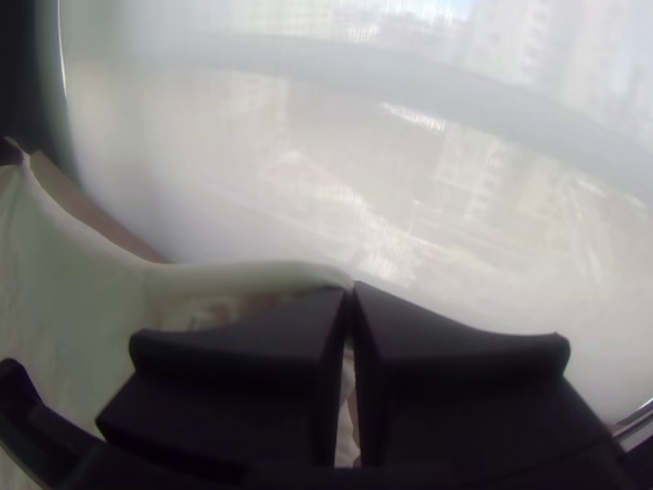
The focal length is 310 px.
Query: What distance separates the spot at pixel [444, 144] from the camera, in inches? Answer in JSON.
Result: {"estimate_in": 12.7}
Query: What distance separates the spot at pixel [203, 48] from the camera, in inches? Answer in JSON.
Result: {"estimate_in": 14.7}
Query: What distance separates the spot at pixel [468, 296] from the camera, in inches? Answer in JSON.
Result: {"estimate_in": 16.8}
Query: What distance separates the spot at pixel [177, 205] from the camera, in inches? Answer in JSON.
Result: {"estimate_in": 25.3}
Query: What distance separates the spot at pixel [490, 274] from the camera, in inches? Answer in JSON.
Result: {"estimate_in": 15.3}
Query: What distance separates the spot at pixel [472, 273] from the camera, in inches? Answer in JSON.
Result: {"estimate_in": 15.8}
